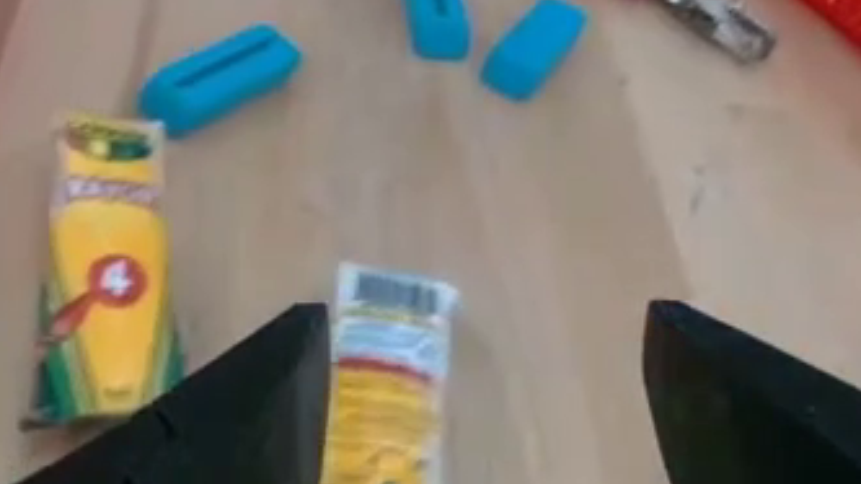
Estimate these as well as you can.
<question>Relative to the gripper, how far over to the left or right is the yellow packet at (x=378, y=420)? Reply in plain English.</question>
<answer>The arm's lateral step to align the jaws with the yellow packet at (x=378, y=420) is 2 cm left.</answer>
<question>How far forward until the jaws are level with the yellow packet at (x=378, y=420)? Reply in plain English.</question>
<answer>Measured along the approach axis, the fingertips are short of the yellow packet at (x=378, y=420) by 8 cm.</answer>
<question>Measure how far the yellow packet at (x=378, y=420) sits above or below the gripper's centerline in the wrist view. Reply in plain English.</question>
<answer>In the tool frame, the yellow packet at (x=378, y=420)'s up/down displacement from the approach line is 7 cm down.</answer>
